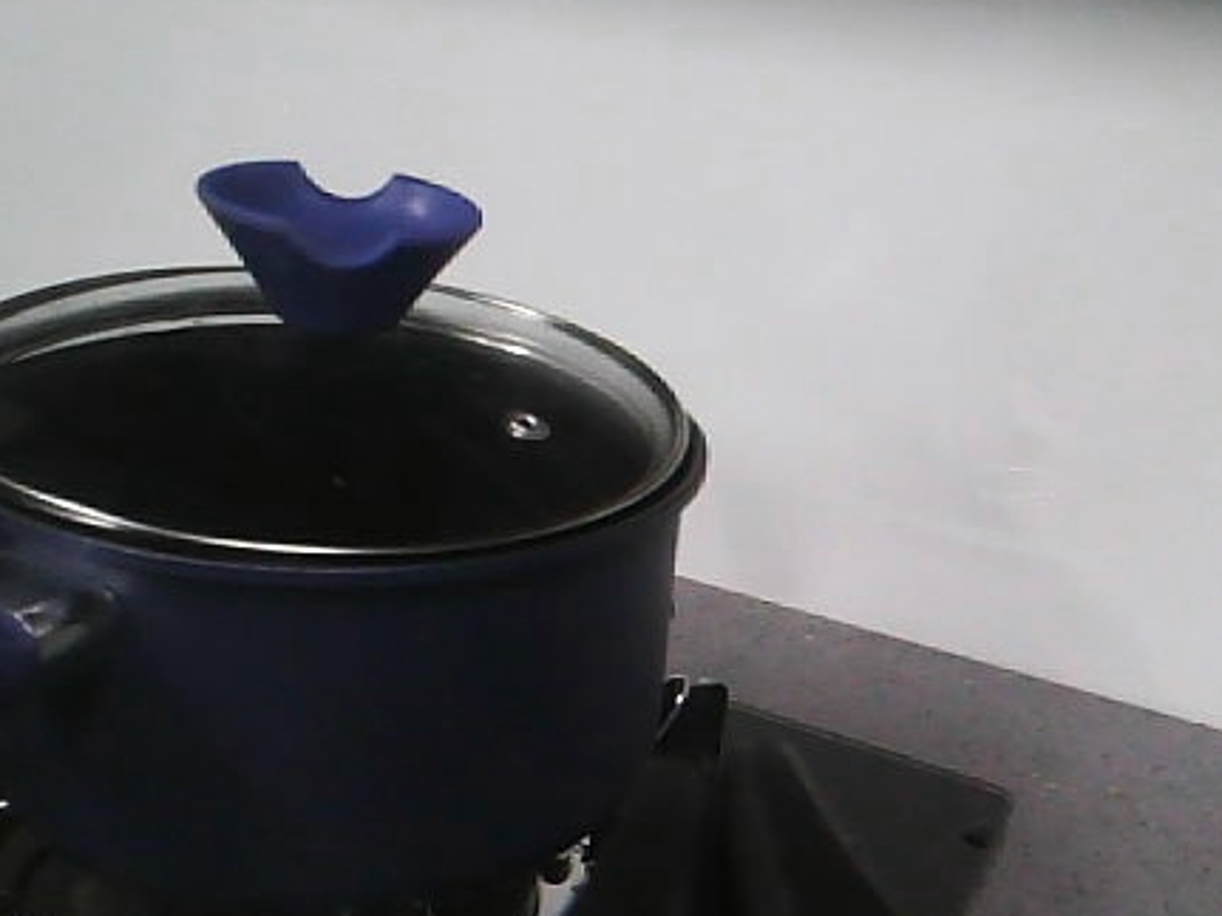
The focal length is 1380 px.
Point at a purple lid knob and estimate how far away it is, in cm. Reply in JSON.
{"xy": [338, 265], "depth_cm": 29.6}
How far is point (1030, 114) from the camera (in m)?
0.50
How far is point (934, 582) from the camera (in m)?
0.56
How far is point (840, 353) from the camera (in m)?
0.55
